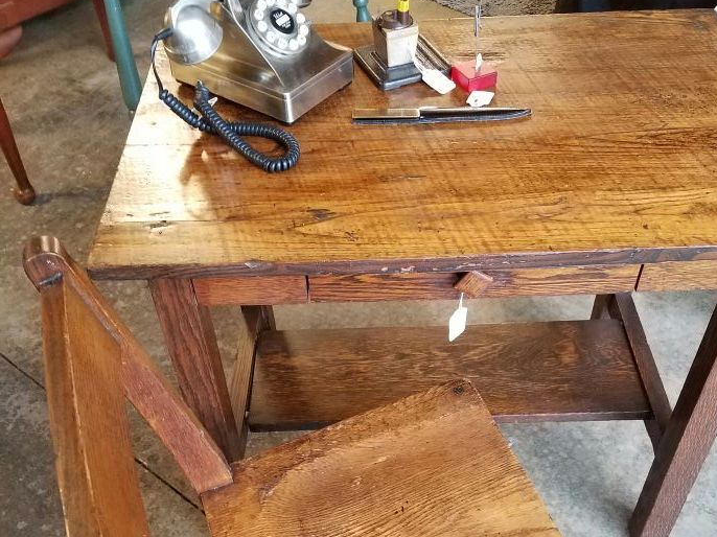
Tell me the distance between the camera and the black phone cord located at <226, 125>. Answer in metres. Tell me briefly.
Somewhere near 1.75 meters.
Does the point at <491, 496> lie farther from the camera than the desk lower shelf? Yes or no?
no
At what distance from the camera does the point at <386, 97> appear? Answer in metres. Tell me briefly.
Close to 1.86 meters.
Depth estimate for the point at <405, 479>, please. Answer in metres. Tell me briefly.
Close to 1.63 meters.
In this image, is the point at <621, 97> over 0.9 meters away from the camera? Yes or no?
yes
